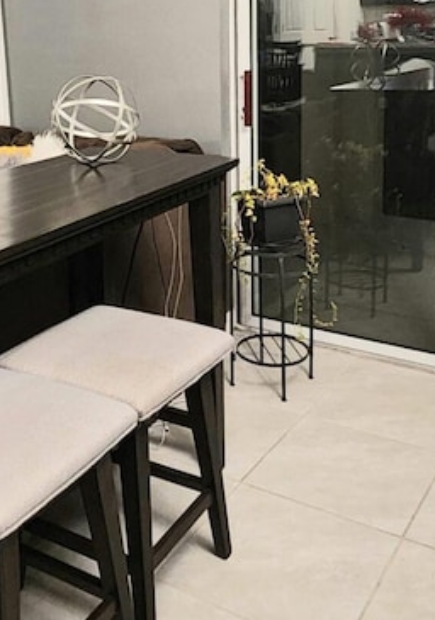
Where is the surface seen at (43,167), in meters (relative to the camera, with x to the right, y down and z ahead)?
(-0.50, -0.41, 2.33)

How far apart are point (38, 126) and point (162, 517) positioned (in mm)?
2141

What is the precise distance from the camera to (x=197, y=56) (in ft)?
10.7

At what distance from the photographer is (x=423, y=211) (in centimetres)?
328

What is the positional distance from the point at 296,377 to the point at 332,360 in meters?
0.22

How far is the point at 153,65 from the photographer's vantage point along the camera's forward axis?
3375 millimetres

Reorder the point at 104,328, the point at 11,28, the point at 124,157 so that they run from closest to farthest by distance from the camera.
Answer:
1. the point at 104,328
2. the point at 124,157
3. the point at 11,28

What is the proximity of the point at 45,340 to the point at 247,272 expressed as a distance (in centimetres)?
136

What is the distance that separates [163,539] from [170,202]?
80 centimetres

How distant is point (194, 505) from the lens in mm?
2139

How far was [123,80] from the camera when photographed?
3489 millimetres

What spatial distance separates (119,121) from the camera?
2.26m

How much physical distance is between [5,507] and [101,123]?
254cm

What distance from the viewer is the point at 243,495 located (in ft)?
8.30

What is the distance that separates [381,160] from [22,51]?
173cm

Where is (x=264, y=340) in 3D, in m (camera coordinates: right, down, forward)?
(0.19, 0.11, 3.58)

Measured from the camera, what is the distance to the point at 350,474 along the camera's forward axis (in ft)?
8.67

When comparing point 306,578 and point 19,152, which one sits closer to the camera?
point 306,578

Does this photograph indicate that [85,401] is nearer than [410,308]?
Yes

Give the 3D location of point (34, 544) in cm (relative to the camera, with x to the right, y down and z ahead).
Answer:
(-48, 59, 224)

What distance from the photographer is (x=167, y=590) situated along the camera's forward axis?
215 cm

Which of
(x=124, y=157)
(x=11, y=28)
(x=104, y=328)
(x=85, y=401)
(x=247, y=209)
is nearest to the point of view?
(x=85, y=401)

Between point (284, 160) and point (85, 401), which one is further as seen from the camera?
point (284, 160)
